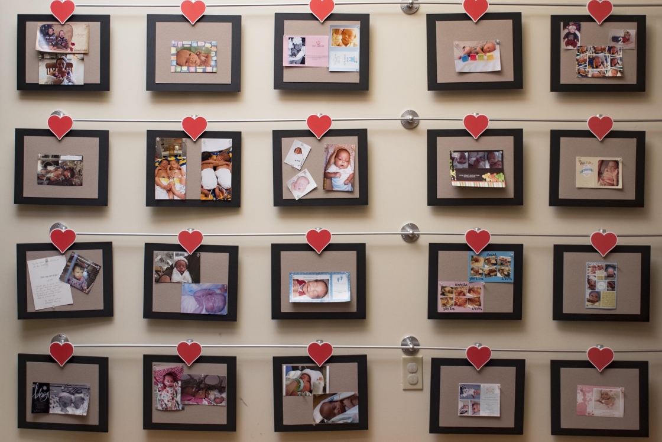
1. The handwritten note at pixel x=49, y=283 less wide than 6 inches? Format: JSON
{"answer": true}
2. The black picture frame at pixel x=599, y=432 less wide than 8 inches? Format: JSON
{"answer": false}
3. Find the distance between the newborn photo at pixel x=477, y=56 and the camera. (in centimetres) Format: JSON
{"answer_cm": 197.8}
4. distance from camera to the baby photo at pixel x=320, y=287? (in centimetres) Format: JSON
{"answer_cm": 199.1}
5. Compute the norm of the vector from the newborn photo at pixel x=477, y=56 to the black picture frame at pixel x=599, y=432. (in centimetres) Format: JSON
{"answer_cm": 129.2}
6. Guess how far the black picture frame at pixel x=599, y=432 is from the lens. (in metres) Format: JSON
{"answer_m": 1.993}
